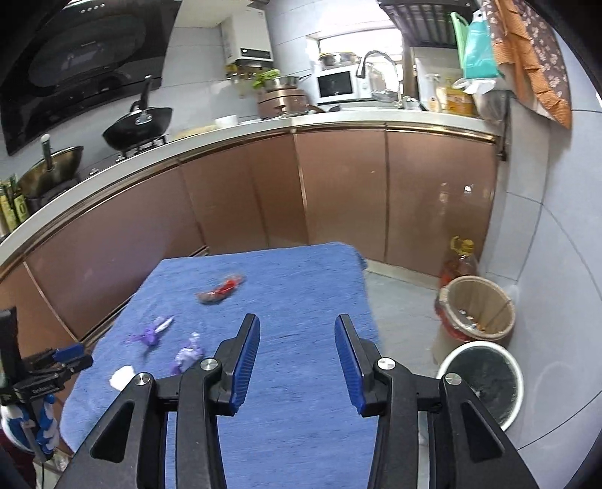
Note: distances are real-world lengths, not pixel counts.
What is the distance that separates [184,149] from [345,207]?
0.74 meters

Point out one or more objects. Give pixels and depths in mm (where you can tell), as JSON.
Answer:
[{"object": "tan bin", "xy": [476, 308], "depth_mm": 656}, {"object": "white tissue", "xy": [121, 376], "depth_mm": 298}, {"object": "oil bottle", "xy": [461, 259], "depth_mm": 718}, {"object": "blue cloth-covered table", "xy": [301, 376], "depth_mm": 296}, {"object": "white bin", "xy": [481, 380]}, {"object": "grey tiled wall", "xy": [556, 263]}]

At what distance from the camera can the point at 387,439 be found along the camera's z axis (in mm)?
44

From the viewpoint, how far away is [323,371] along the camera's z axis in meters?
0.30

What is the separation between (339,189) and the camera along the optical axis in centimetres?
101.6

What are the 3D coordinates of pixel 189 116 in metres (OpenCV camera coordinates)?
(-0.617, -0.825, 1.027)

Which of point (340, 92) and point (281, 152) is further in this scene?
point (340, 92)

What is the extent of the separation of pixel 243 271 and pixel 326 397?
35.2 cm

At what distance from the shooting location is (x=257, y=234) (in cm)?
97.3

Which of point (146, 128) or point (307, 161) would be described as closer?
point (146, 128)

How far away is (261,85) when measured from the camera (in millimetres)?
1164

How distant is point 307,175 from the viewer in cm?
107.3

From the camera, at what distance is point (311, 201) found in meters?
1.15

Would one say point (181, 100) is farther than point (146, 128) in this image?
Yes

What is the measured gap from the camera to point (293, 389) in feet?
0.92

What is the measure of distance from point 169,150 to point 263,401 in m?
0.67

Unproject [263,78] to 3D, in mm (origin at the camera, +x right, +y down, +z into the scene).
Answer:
(-215, -1141, 1104)

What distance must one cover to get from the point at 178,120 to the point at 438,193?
4.377 feet
